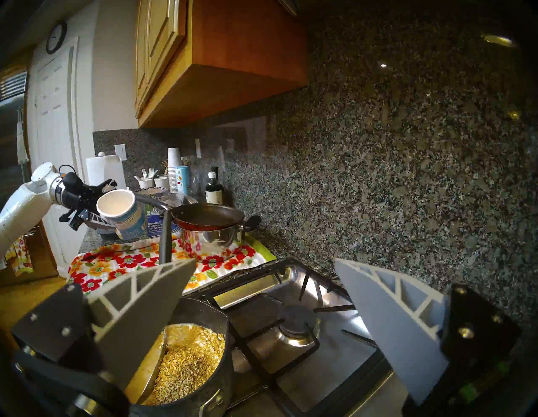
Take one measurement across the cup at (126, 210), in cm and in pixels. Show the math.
Actual span ~ 6.5 cm
Edge pixels: (112, 223), (138, 202)
Apparent span = sqrt((138 - 112)**2 + (223 - 202)**2) = 33 px
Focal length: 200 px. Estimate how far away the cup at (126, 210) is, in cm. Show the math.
Depth = focal length * actual span / apparent span = 200 * 6.5 / 33 = 39.4 cm
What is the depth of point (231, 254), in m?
0.582
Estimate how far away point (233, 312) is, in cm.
37.6
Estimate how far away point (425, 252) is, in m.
0.324
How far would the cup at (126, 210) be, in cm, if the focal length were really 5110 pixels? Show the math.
Depth = focal length * actual span / apparent span = 5110 * 6.5 / 33 = 1006.5 cm
